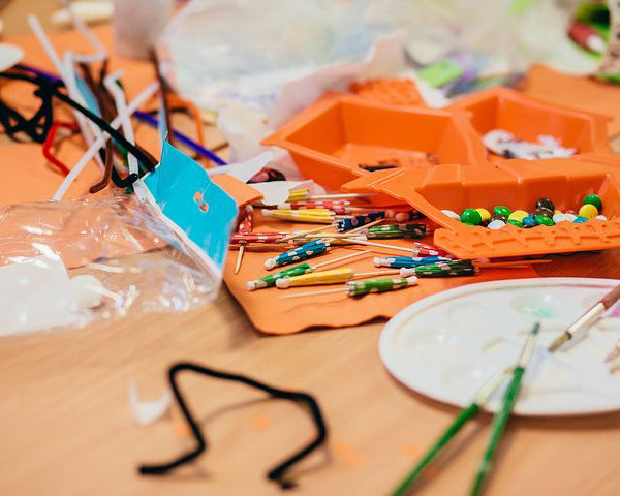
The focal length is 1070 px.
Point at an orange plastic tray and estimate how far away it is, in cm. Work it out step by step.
Location: (373, 137)
Edge pixels: (264, 142), (476, 137)
Size in pixels = sqrt((476 - 264)^2 + (142 - 137)^2) = 212 px
Physical size: about 18.0 cm
Depth = focal length * physical size / size in pixels = 1070 * 18.0 / 212 = 90.8 cm
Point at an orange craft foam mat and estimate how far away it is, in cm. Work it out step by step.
Location: (333, 304)
Edge pixels: (230, 288), (534, 276)
Size in pixels = sqrt((534 - 230)^2 + (288 - 276)^2) = 304 px
Physical size: about 20.1 cm
Depth = focal length * physical size / size in pixels = 1070 * 20.1 / 304 = 70.7 cm
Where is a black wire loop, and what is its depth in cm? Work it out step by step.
Location: (252, 383)
Edge pixels: (184, 414), (327, 431)
Size in pixels = sqrt((327 - 184)^2 + (431 - 414)^2) = 144 px
Physical size: about 8.3 cm
Depth = focal length * physical size / size in pixels = 1070 * 8.3 / 144 = 61.7 cm
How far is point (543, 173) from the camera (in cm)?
77.9
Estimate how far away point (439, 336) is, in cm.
66.9
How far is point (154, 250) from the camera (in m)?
0.737
